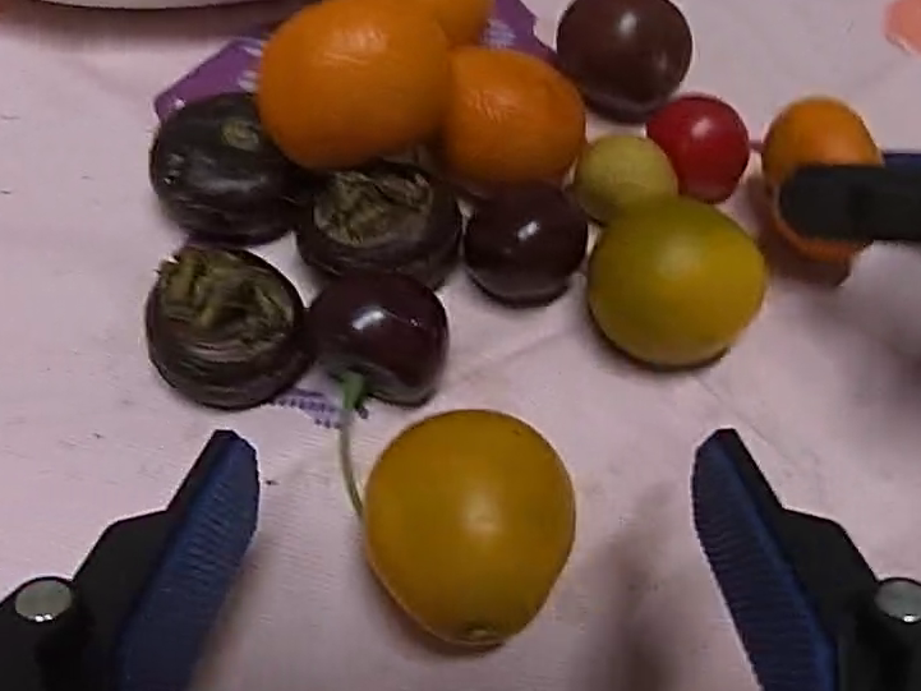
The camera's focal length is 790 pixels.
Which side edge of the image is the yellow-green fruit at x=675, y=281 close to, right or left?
right

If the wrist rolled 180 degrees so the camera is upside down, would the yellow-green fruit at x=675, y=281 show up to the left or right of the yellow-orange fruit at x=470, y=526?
left

